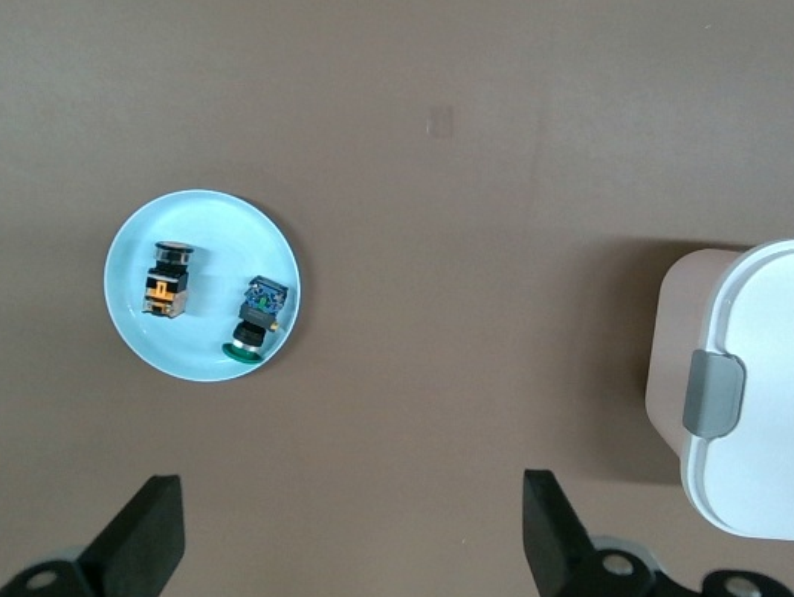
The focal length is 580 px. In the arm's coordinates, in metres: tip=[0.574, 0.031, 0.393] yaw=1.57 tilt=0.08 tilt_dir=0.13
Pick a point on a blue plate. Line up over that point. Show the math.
Blue plate: at (237, 244)
Spot straight below the gripper: (378, 260)
Offset right in the image ~ -0.135 m
Offset up in the image ~ 0.019 m
Image right, in the arm's axes = (cos(yaw), sin(yaw)) = (cos(1.57), sin(1.57)) = (0.001, 1.000)
Image up, in the arm's axes = (-sin(yaw), cos(yaw)) = (-1.000, 0.001)
Move = offset right * image right + offset up * image up = -0.135 * (0.001, 1.000) + 0.019 * (-1.000, 0.001) = (-0.019, -0.135) m
New position = tip + move = (0.574, 0.031) + (-0.019, -0.135) = (0.555, -0.104) m
Length of the move = sqrt((-0.019)**2 + (-0.135)**2) = 0.136 m
Lined up to begin with (within 0.02 m)? 0.136 >= 0.02, so no
